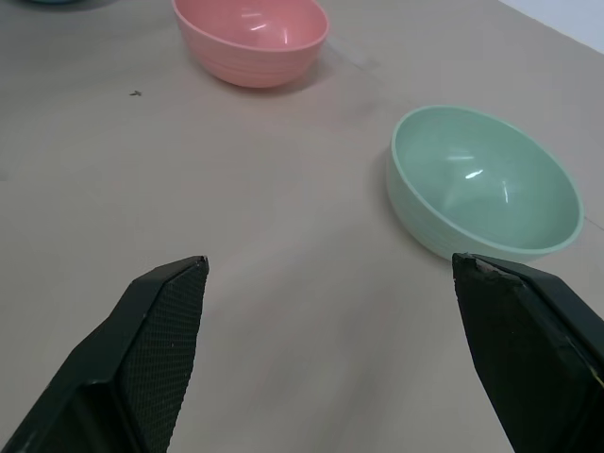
Q: For the spot at (511, 406) and the spot at (400, 179), whose distance to the camera is larger?
A: The spot at (400, 179)
Q: Out of the spot at (564, 196) and the spot at (320, 366), which one is the farther away?
A: The spot at (564, 196)
Q: what is distance of the spot at (557, 186) to the camera
No need to be exact. Spell it out.
A: Two hundred seventy millimetres
